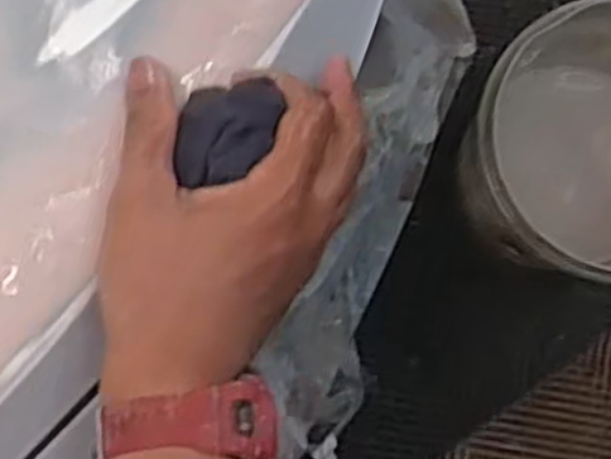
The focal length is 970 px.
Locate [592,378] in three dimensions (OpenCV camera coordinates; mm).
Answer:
(385, 200, 1293)

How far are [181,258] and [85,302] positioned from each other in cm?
5.2

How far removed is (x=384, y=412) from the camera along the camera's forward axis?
1.282 metres

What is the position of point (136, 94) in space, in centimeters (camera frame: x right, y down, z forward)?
(-7.3, -5.9, 42.6)

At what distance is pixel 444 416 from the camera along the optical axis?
50.72 inches

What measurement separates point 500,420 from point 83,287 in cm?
96.5

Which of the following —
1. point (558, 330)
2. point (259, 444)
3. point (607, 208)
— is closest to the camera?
point (259, 444)

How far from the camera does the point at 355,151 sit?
451 mm

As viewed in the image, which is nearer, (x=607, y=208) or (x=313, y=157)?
(x=313, y=157)

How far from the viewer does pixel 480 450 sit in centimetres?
128.7

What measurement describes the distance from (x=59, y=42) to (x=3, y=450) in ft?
0.589

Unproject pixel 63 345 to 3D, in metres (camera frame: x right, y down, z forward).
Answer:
(-0.105, 0.051, 0.428)

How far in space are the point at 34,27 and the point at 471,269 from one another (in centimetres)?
93.9

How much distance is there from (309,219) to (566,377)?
3.159 ft

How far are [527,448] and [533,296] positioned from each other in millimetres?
200

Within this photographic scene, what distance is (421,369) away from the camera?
1.288 m

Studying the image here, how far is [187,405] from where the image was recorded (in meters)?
0.400

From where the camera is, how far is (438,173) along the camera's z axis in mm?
1256

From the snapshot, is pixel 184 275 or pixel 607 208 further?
pixel 607 208

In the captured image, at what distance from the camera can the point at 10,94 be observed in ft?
1.375

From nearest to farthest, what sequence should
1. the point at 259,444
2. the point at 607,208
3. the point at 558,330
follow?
1. the point at 259,444
2. the point at 607,208
3. the point at 558,330

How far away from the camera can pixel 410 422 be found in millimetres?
1280

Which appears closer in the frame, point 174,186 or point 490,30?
point 174,186
